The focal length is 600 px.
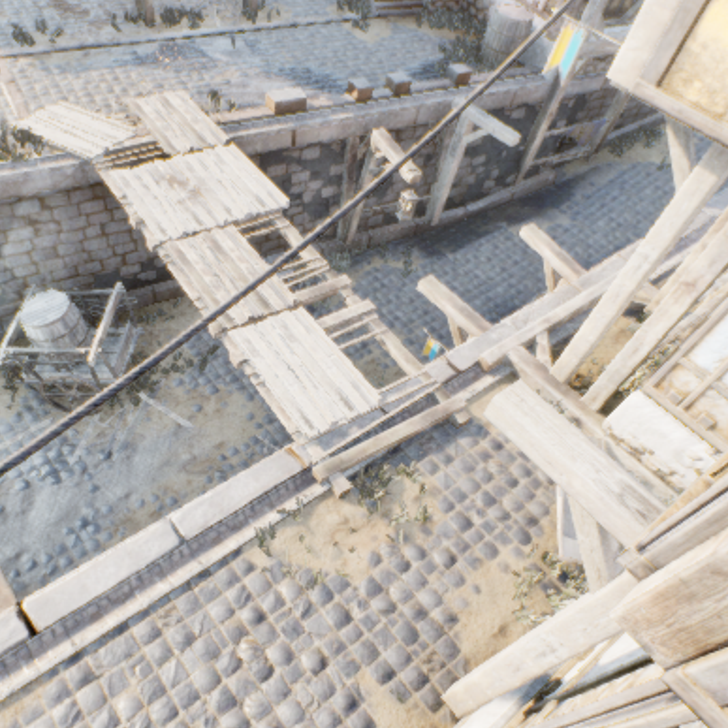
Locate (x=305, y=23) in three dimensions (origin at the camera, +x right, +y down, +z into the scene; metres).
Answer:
(-1.61, -8.46, 16.02)

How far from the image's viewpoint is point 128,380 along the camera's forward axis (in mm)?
1850

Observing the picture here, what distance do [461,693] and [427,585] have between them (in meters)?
1.32

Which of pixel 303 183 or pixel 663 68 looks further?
pixel 303 183

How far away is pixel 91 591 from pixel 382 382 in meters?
8.04

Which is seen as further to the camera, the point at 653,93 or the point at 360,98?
the point at 360,98

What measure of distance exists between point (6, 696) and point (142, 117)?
1015 cm

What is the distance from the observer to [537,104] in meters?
16.7

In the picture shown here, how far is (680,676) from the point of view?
2496 mm

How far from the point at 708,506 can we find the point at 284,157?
1226 cm

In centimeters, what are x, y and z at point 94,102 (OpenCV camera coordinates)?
(-547, -520, 1203)

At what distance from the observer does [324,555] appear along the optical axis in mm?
6778

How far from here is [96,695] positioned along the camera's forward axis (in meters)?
5.27

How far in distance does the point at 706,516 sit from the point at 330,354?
20.8 feet

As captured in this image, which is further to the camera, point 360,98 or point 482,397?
point 360,98

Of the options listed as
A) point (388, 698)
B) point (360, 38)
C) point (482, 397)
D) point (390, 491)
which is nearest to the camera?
point (388, 698)

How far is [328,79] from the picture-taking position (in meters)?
14.4

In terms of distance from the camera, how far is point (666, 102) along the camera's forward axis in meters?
6.20

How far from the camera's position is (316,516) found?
7090mm

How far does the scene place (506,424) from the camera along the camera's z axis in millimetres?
3812

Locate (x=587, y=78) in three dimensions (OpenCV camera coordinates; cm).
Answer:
(544, -704, 1685)

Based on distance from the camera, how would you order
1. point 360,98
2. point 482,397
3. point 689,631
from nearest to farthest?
point 689,631, point 482,397, point 360,98

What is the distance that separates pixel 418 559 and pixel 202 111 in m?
9.53
